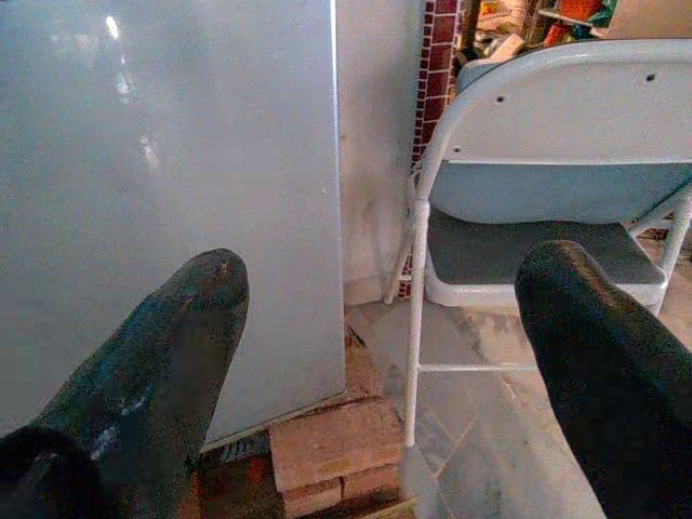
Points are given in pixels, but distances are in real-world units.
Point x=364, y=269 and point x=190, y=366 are 104.8 centimeters apart.
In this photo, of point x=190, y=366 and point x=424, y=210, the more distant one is point x=424, y=210.
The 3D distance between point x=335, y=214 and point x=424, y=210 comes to 20.5 centimeters.
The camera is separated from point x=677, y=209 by 69.3 centimeters.
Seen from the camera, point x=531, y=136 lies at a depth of 54.5 centimeters.
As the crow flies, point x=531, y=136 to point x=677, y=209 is 33.9 centimeters.
